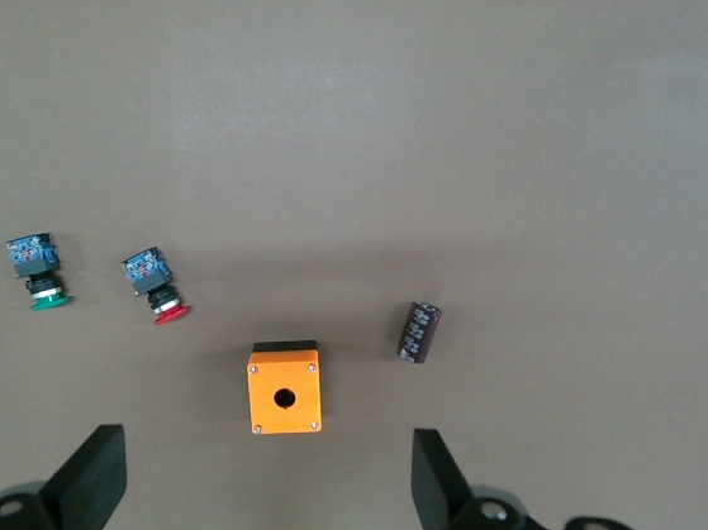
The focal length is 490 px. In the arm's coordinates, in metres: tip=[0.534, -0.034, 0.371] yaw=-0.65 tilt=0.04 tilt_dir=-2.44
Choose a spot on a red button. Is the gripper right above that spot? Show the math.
Red button: pixel (157, 290)
Spot straight below the gripper: (295, 262)
Offset right in the image ~ -0.146 m
Offset up in the image ~ -0.026 m
Image right, in the arm's axes = (cos(yaw), sin(yaw)) = (cos(-0.65), sin(-0.65)) = (0.796, -0.605)
Image up, in the arm's axes = (-sin(yaw), cos(yaw)) = (0.605, 0.796)
Move = offset right * image right + offset up * image up = -0.146 * (0.796, -0.605) + (-0.026) * (0.605, 0.796) = (-0.132, 0.068) m
Goal = tip + move = (0.534, -0.034) + (-0.132, 0.068) = (0.402, 0.034) m
Length of the move = sqrt((-0.132)**2 + 0.068**2) = 0.148 m
Lined up (within 0.02 m)? 0.148 >= 0.02, so no
